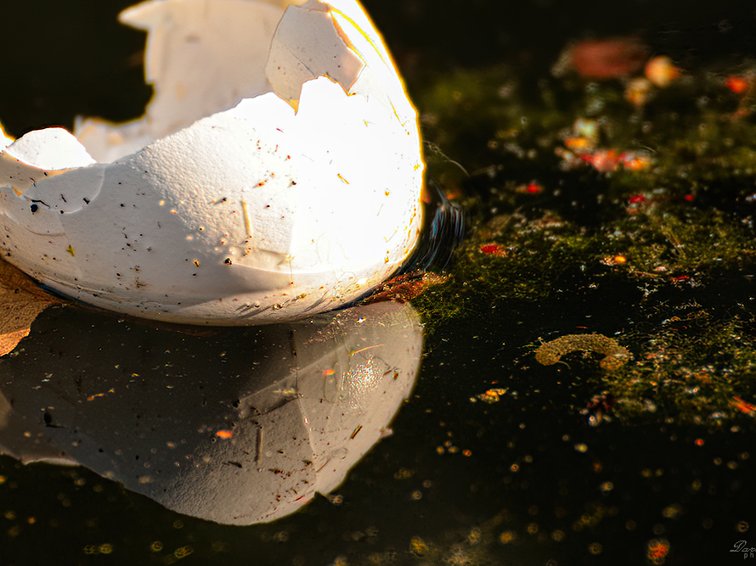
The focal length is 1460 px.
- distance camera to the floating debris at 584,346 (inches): 6
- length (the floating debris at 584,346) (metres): 0.01
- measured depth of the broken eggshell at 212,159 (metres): 0.15
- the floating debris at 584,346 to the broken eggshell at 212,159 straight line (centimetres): 4
